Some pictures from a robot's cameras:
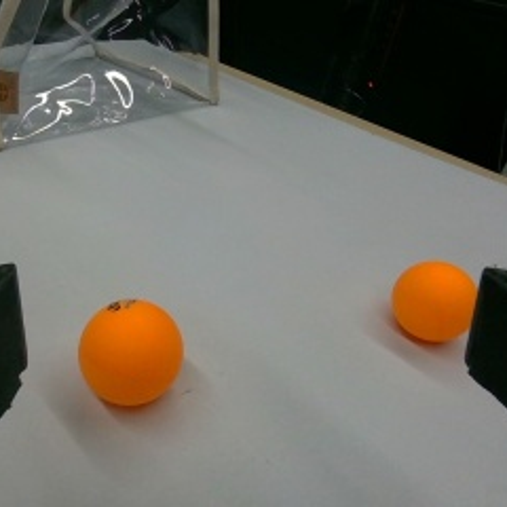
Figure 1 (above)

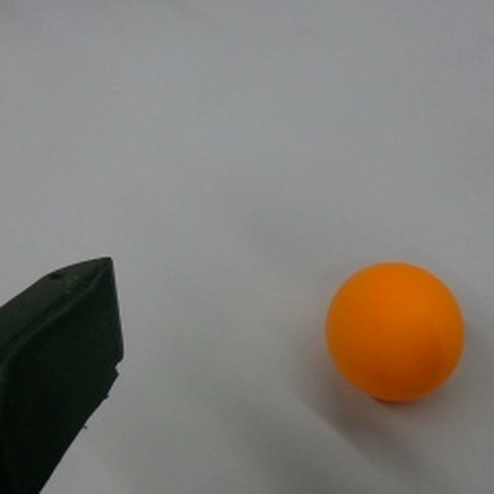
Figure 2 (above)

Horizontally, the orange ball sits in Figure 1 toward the left.
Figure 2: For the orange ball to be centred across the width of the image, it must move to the left.
